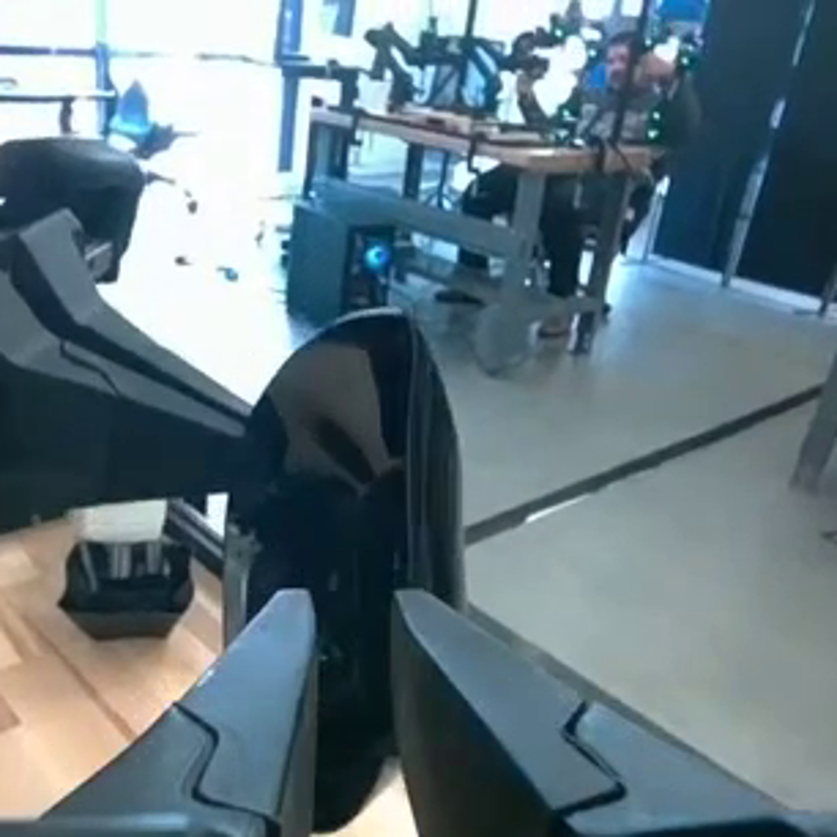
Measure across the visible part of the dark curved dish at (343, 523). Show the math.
Actual size ≈ 8.5 cm
Edge pixels: (334, 323), (353, 812)
Size in pixels = √((353 - 334)² + (812 - 323)²) = 489 px
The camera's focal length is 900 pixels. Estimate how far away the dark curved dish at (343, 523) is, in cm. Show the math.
Depth = focal length · actual size / size in pixels = 900 · 8.5 / 489 = 15.6 cm
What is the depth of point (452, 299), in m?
3.955
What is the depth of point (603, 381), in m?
3.591
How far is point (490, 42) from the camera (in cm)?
365.7
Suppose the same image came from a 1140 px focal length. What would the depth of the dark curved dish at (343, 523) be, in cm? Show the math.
Depth = focal length · actual size / size in pixels = 1140 · 8.5 / 489 = 19.8 cm
